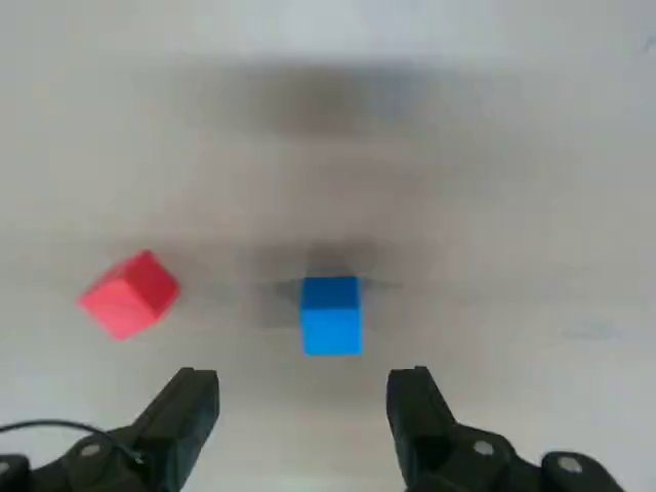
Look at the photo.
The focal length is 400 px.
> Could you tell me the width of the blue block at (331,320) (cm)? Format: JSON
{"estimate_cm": 3}
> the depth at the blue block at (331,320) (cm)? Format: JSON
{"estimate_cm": 23}
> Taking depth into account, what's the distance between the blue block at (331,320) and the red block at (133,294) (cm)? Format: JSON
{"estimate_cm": 11}
